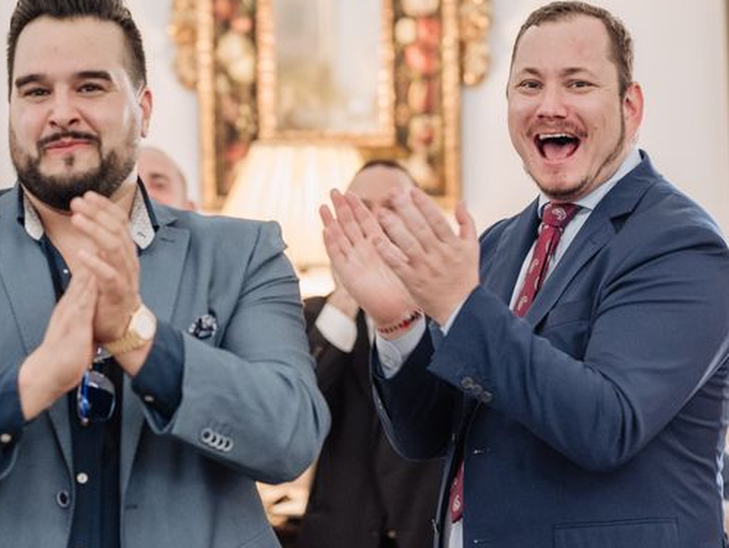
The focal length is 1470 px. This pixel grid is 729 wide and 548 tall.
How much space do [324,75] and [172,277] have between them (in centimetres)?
330

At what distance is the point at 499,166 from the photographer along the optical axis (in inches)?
200

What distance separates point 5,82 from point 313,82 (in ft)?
3.67

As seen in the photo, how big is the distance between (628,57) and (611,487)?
72 centimetres

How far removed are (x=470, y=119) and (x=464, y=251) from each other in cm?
320

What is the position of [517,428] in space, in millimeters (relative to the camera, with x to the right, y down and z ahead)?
(220, 222, 2109)

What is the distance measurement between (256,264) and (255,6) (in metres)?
3.32

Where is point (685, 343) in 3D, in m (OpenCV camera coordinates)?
(0.44, 0.10, 2.01)

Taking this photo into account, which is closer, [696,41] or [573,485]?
[573,485]

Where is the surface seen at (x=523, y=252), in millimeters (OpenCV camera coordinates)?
(256, -34, 2359)

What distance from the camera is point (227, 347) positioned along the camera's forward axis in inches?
74.9

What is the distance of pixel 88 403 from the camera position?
180 cm

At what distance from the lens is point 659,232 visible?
2095 millimetres

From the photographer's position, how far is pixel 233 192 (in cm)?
458

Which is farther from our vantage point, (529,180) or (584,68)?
(529,180)

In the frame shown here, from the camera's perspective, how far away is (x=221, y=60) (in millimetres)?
5169

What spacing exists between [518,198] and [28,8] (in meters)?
3.28

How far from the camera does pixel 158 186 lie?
170 inches

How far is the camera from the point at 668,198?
2.18 metres

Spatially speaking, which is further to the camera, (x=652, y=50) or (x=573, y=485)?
(x=652, y=50)

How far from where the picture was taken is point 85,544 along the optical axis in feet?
5.84
